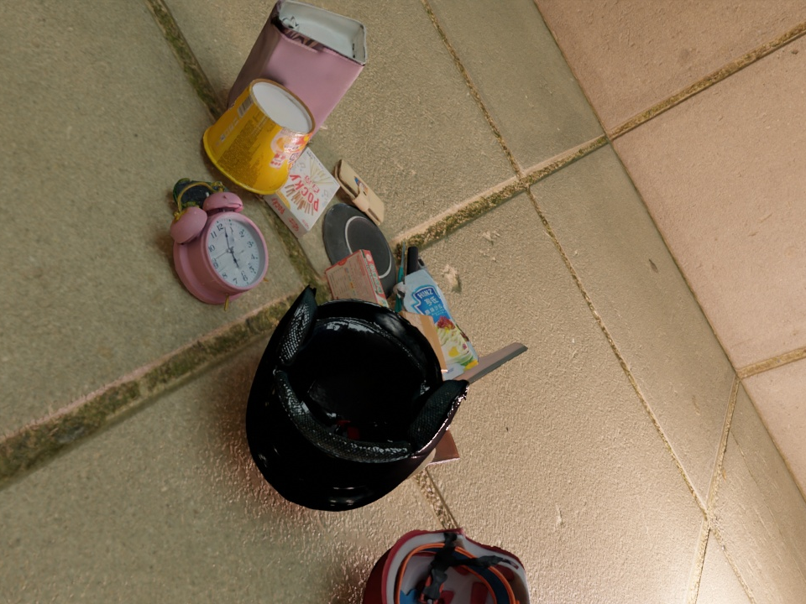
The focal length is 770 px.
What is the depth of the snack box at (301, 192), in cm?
120.9
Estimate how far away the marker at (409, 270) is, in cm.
133.8
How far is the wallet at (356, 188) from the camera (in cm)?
132.4
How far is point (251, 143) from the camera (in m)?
1.039
